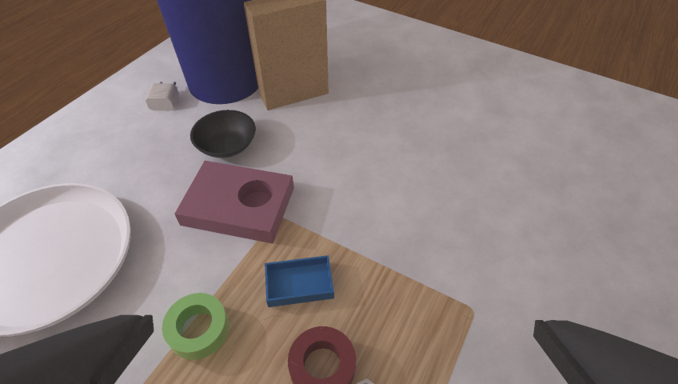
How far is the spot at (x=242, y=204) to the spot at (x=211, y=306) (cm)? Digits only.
11.6
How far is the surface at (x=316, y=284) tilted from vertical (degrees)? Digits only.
90
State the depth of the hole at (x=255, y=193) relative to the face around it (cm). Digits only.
2.1
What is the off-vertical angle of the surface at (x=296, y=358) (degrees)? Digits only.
90
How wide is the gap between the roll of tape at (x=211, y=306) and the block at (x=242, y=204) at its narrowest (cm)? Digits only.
7.7
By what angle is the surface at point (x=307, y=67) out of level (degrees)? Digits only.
90
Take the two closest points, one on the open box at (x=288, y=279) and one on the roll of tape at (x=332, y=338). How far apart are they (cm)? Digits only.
3.4
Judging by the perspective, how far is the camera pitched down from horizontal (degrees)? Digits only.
51
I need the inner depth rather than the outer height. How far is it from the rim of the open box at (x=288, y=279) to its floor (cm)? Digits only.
1.2
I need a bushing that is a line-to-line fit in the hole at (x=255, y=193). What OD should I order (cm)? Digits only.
3.8
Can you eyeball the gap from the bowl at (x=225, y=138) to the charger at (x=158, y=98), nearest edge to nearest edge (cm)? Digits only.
6.6
